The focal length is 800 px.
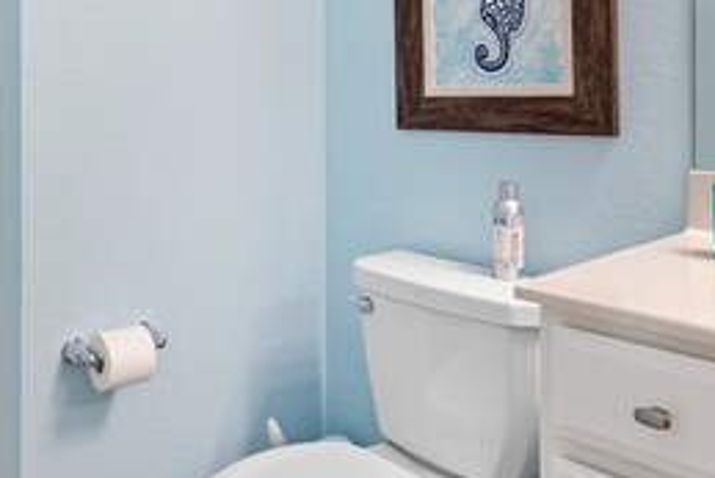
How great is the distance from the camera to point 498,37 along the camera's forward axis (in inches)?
63.5

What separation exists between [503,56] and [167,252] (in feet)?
2.58

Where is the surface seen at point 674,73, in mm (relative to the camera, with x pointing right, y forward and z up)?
(518, 1431, 285)

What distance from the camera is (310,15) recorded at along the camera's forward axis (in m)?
1.89

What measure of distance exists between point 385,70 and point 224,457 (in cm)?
94

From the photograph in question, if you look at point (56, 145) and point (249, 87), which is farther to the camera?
point (249, 87)

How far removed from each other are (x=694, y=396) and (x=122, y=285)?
1.03 meters

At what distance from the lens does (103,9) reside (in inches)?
57.2

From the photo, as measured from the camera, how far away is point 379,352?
5.27ft

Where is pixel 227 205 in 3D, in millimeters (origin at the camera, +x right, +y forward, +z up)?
(-294, 1759, 76)

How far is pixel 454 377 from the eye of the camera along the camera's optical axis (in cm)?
149

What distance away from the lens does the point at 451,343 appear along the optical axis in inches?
58.4

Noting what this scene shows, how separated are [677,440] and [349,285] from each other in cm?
107

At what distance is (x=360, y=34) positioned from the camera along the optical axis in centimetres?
185

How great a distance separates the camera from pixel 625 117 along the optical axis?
1.49 m

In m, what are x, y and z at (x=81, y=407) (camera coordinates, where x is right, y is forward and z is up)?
(-0.54, 1.53, -0.32)

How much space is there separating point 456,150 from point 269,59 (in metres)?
0.47

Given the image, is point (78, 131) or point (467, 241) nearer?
point (78, 131)

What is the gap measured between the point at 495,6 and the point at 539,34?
0.11m

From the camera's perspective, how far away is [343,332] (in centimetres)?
198
